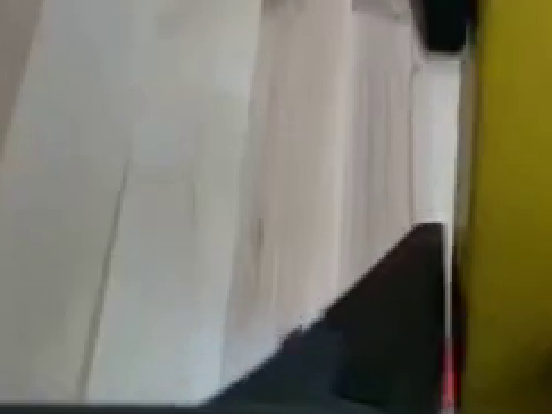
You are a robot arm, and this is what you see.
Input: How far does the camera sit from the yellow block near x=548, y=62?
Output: approximately 0.064 metres
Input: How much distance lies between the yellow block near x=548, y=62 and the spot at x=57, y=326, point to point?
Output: approximately 0.244 metres
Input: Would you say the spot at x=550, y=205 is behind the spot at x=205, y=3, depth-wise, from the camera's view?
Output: no
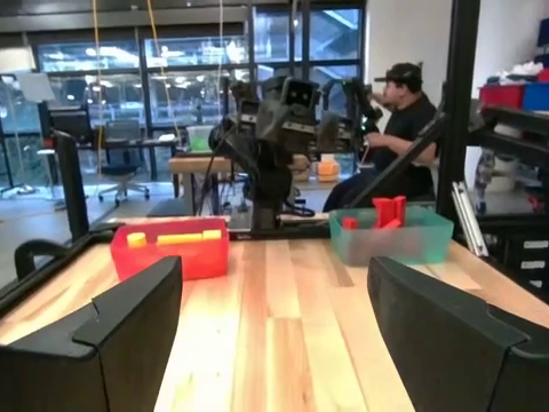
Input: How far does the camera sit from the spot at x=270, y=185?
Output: approximately 0.742 metres
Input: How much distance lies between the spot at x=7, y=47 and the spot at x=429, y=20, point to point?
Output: approximately 4.046 metres
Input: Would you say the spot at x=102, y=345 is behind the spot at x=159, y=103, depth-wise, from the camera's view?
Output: no
